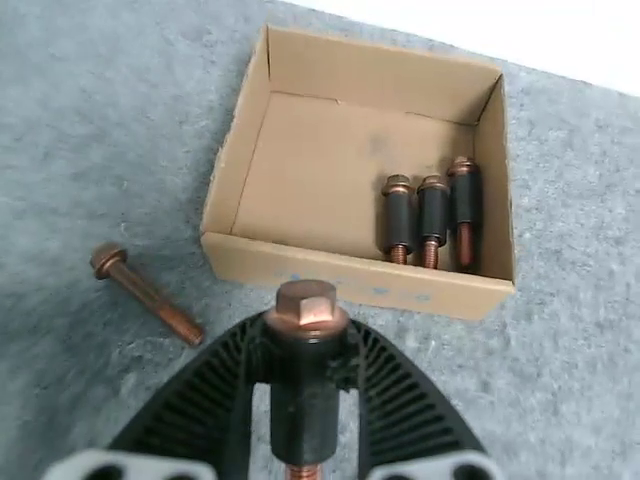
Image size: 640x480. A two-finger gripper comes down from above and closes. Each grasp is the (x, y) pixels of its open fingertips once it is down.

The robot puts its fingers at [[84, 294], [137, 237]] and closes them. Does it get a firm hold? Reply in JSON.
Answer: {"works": true}

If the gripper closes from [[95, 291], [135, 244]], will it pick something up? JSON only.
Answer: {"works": true}

